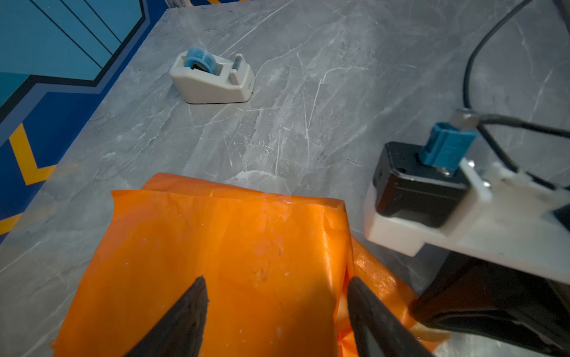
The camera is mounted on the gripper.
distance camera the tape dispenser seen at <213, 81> About 28.8 centimeters.
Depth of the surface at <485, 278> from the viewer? About 11.4 centimeters.
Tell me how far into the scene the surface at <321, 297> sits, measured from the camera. About 10.9 centimeters.
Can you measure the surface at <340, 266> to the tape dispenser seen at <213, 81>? About 27.9 centimeters.
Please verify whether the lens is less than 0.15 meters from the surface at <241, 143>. No.
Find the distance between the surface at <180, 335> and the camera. About 6.4 centimeters.
